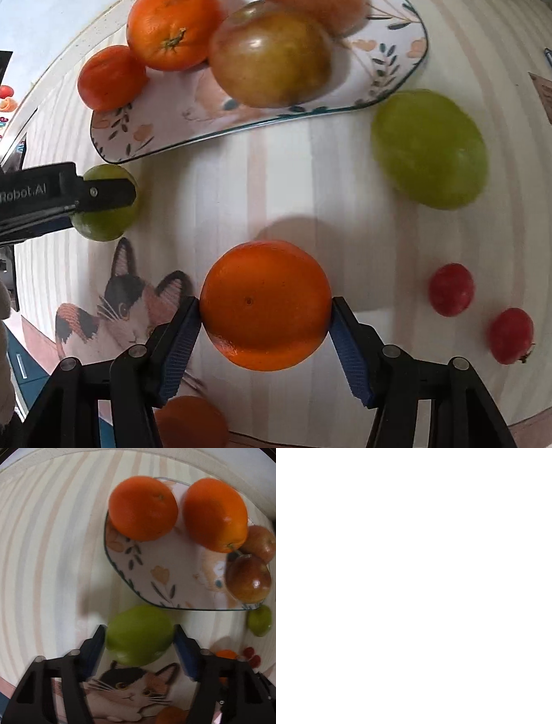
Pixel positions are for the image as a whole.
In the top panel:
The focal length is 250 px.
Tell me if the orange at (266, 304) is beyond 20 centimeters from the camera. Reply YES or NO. NO.
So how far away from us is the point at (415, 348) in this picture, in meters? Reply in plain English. Relative to the camera, the point at (415, 348) sits at a depth of 0.115 meters.
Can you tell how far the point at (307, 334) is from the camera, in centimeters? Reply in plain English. From the lens, the point at (307, 334) is about 9.0 centimeters away.
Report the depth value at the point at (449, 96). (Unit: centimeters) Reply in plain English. The camera sees the point at (449, 96) at a depth of 11.9 centimeters.
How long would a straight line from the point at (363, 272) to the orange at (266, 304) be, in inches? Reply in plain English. In the real scene, the point at (363, 272) and the orange at (266, 304) are separated by 2.6 inches, point to point.
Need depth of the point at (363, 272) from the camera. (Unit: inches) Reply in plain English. From the viewpoint of this photo, the point at (363, 272) is 5.1 inches away.
